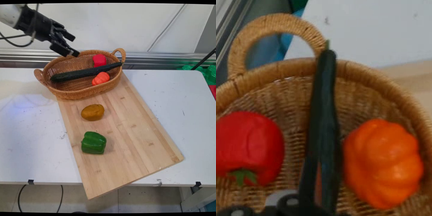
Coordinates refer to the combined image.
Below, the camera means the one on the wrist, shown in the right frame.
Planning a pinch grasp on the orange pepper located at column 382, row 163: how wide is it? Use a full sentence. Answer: The orange pepper located at column 382, row 163 measures 77 millimeters across.
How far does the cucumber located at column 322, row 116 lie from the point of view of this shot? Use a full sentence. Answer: The camera's distance to the cucumber located at column 322, row 116 comes out to 397 millimeters.
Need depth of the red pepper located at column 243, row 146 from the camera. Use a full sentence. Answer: The red pepper located at column 243, row 146 is at a depth of 396 millimeters.
